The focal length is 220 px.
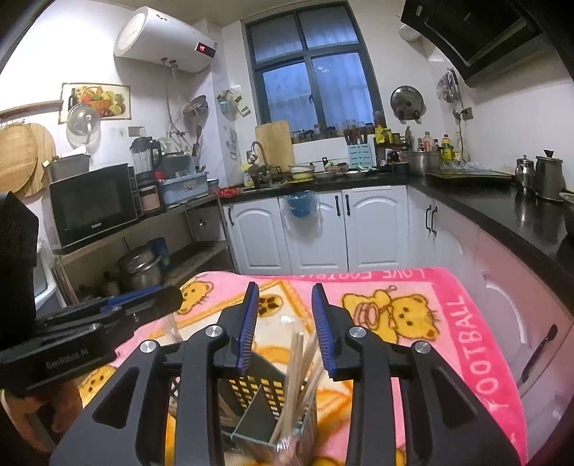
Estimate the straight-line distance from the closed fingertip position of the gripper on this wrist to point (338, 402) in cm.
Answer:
23.9

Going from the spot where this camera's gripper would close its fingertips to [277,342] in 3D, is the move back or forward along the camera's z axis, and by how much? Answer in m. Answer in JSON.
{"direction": "forward", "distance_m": 0.258}

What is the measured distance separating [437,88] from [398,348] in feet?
6.705

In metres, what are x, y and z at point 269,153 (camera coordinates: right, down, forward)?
(-0.134, -0.722, 1.838)

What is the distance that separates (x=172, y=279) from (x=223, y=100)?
1.550 meters

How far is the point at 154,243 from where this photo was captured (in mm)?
1110

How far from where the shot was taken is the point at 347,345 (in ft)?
0.245

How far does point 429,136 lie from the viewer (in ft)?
3.748

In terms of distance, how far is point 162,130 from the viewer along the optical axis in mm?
1382

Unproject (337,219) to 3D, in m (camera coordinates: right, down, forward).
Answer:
(0.330, -0.098, 1.348)

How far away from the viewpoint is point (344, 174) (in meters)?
1.453

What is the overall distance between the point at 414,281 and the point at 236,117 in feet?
6.594

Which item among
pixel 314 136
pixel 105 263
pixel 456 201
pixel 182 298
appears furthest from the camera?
pixel 314 136

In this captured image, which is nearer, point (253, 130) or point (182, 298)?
point (182, 298)

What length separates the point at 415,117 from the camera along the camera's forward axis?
1.376m

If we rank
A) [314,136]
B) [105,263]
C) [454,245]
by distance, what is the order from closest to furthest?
1. [454,245]
2. [105,263]
3. [314,136]

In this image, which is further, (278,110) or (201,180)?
(278,110)

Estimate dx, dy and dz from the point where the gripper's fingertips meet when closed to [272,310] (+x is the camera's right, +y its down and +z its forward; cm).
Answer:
(-2.9, 13.8, 35.9)

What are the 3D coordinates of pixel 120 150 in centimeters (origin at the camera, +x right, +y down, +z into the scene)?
(-107.6, -55.6, 105.8)

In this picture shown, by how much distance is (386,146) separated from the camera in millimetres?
1483

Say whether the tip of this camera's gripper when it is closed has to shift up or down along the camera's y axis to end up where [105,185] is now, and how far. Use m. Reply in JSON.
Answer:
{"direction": "up", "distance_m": 0.242}

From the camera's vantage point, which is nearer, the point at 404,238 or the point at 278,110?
the point at 404,238

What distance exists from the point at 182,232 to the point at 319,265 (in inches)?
43.11

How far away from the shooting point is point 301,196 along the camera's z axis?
1283 millimetres

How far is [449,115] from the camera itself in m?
1.143

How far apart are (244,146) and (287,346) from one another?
1.914 meters

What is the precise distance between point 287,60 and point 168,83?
3.718 feet
